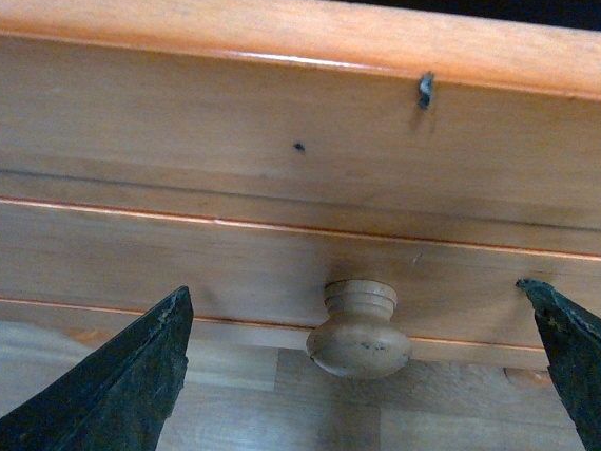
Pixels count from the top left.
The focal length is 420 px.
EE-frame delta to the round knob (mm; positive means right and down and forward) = 0, 0, -10
